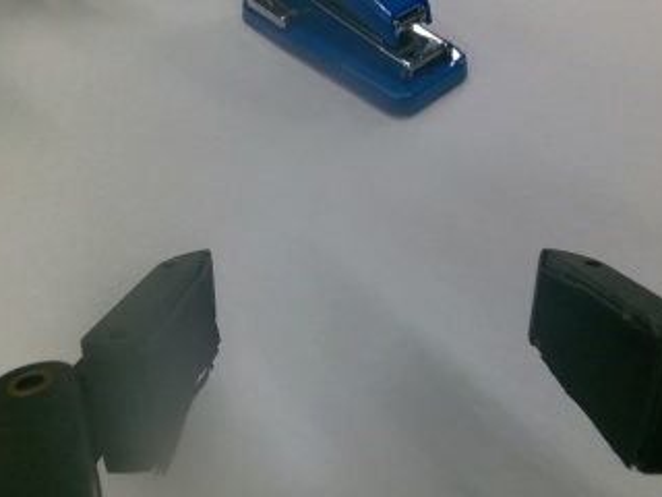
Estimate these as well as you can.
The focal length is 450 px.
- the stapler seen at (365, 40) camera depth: 8 inches
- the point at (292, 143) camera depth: 8 inches
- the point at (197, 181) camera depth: 8 inches
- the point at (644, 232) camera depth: 6 inches
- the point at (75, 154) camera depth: 8 inches
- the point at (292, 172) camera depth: 8 inches
